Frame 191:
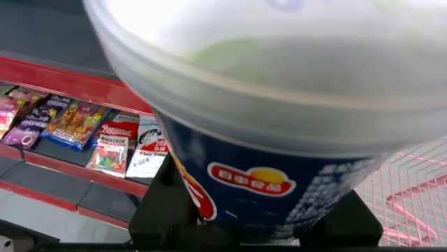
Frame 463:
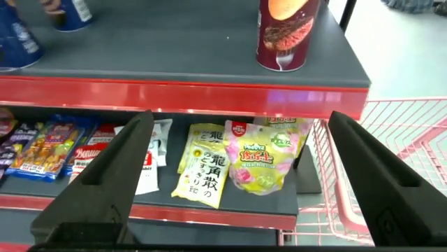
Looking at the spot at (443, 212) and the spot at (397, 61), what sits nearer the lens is the spot at (443, 212).
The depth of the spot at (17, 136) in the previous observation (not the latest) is 29.0 inches.
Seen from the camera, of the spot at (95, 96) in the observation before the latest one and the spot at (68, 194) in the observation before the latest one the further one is the spot at (68, 194) in the observation before the latest one.
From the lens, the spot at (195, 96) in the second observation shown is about 11.4 inches away.
